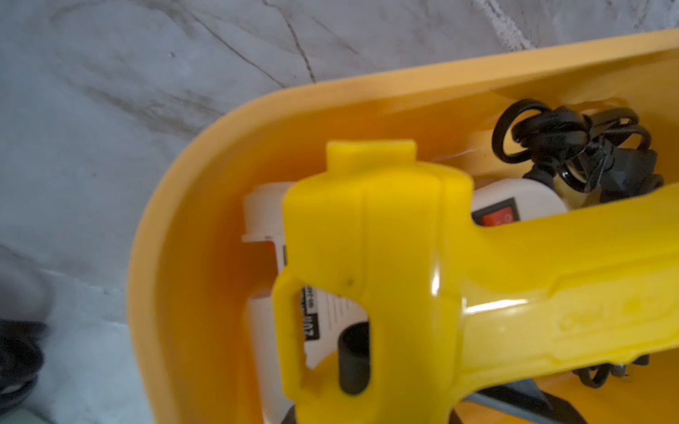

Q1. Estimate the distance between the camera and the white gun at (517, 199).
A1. Roughly 0.097 m.

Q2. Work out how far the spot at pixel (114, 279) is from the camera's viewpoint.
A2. Roughly 0.127 m.

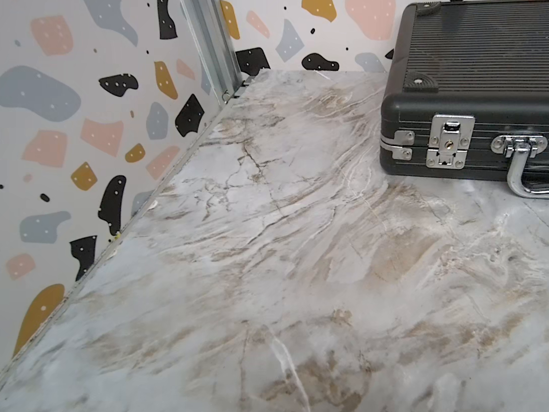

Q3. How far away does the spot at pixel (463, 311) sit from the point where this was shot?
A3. Roughly 0.177 m.

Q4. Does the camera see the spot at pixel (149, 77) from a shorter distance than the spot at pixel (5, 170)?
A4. No.

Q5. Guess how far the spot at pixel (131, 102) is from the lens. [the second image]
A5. Roughly 0.385 m.

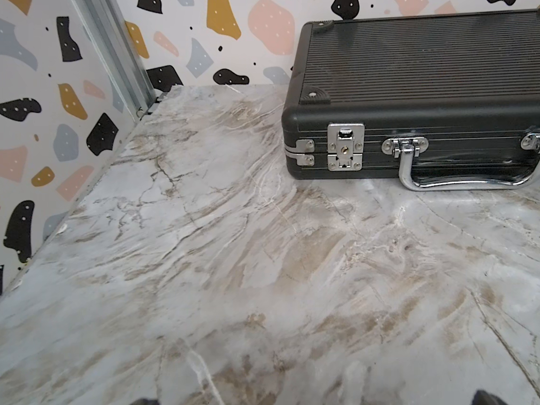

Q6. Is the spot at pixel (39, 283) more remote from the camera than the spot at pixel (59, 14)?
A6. No.

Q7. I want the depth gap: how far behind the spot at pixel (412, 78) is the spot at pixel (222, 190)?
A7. Roughly 0.041 m.

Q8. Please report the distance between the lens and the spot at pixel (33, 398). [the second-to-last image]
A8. Roughly 0.216 m.

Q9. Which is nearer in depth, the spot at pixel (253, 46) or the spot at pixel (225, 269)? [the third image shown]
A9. The spot at pixel (225, 269).

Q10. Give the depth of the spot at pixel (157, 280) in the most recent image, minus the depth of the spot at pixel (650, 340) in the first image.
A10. 0.185 m.

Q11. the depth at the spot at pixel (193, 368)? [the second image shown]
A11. Roughly 0.200 m.

